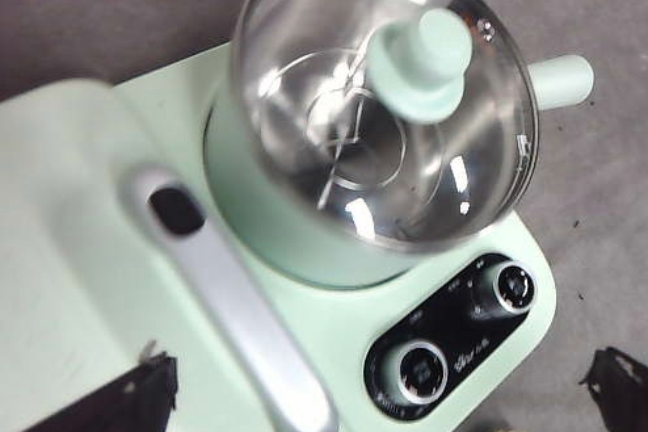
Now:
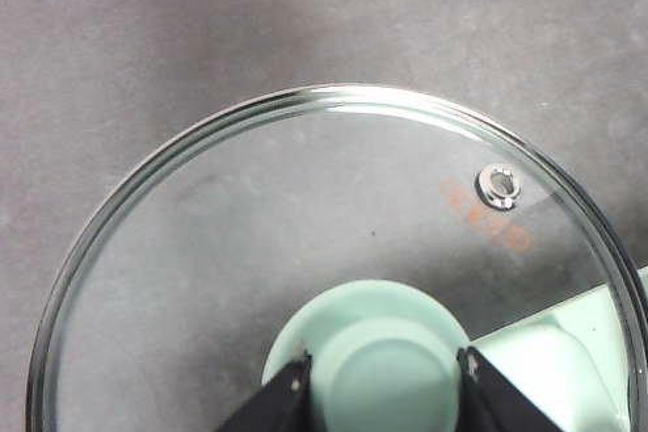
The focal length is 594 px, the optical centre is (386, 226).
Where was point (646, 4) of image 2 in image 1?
out of view
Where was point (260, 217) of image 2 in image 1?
out of view
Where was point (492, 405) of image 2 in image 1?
on the gripper
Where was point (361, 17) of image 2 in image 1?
out of view
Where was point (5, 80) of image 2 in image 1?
out of view
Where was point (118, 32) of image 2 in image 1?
out of view
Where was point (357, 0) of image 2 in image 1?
out of view
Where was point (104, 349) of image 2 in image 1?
out of view
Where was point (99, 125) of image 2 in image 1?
out of view
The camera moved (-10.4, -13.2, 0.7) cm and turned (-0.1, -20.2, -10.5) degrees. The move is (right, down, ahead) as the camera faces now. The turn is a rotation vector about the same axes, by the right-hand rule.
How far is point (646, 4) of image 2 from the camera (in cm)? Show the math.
Match in image 1: out of view, so can't triangulate
Estimated depth ~ 45.7 cm
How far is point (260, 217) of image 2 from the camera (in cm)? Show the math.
Match in image 1: out of view, so can't triangulate
Estimated depth ~ 38.2 cm
